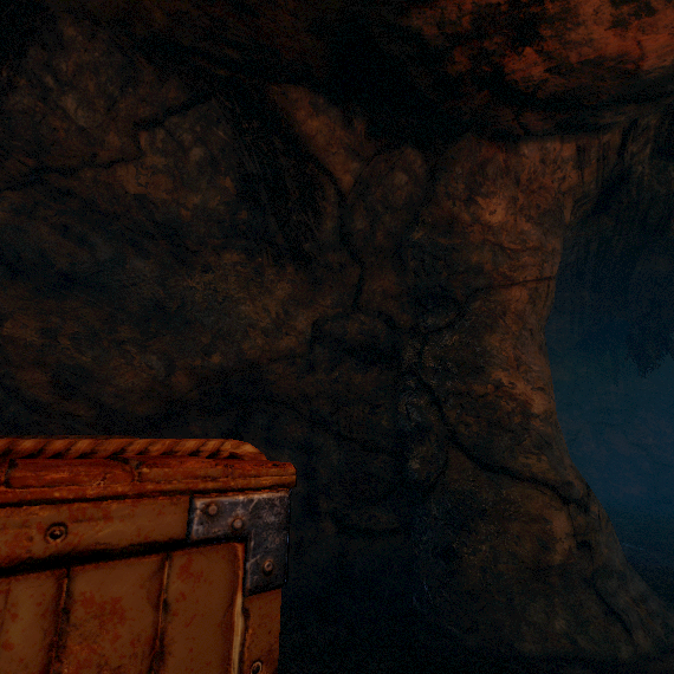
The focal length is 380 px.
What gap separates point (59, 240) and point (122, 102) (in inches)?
65.7

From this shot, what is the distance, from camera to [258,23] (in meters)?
3.26

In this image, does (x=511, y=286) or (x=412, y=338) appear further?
(x=412, y=338)

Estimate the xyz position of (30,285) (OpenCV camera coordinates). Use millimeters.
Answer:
(-3107, -515, 3755)

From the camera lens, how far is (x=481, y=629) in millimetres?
3247

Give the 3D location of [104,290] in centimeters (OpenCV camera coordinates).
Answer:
(-264, -52, 424)

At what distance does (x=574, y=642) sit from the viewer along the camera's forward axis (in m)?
3.16

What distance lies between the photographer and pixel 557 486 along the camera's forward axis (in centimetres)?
358

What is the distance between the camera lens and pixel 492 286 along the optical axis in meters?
4.29

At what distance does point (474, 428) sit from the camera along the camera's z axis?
4031mm

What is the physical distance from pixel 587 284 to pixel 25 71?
947 cm

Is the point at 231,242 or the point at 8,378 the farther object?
the point at 231,242

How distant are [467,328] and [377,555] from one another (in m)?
2.86

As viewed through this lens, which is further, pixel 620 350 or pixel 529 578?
pixel 620 350

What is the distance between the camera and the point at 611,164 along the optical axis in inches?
171

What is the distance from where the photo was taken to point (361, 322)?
4958 millimetres

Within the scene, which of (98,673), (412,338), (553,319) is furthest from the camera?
(553,319)

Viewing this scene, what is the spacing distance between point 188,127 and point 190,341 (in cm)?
221

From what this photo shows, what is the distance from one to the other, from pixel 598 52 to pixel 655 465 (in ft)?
43.8

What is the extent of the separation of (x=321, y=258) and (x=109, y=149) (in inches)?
94.6

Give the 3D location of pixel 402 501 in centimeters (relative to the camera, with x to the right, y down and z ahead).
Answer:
(81, 205, 463)

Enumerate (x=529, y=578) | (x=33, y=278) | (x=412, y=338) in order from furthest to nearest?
(x=412, y=338), (x=33, y=278), (x=529, y=578)

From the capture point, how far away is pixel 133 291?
14.2 ft
